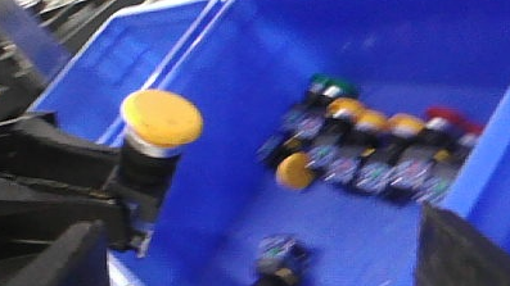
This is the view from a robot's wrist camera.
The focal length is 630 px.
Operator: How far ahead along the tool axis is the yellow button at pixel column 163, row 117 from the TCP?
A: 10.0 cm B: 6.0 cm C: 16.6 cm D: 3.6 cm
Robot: C
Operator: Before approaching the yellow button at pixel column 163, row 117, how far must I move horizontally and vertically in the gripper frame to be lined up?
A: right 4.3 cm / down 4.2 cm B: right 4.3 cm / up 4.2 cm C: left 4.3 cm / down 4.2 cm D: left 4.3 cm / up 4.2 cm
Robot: C
